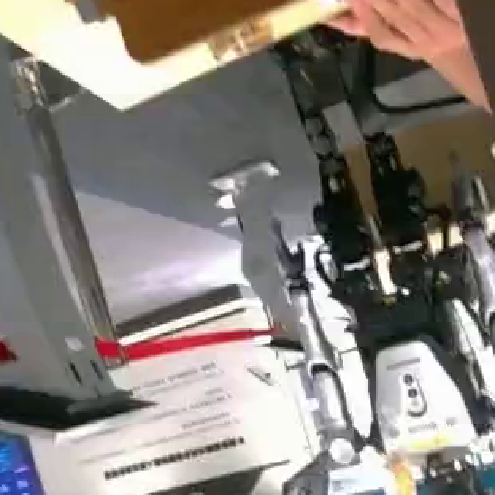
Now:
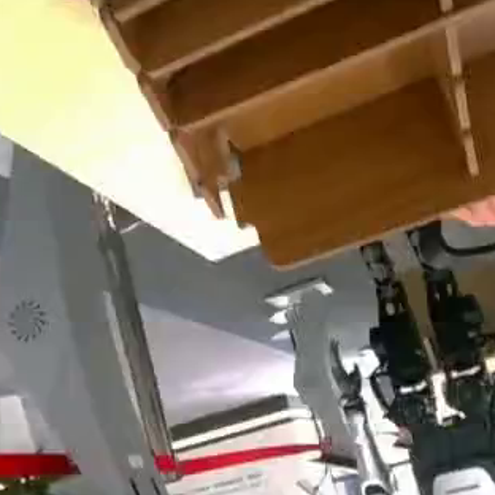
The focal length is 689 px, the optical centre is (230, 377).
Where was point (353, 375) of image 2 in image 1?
[296, 254]
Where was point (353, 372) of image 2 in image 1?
[296, 251]
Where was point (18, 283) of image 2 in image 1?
out of view
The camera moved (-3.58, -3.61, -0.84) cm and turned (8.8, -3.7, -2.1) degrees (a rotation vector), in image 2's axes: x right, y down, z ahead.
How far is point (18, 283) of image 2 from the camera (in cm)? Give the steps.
In image 1: out of view, so can't triangulate
Depth by eye ≈ 151.4 cm
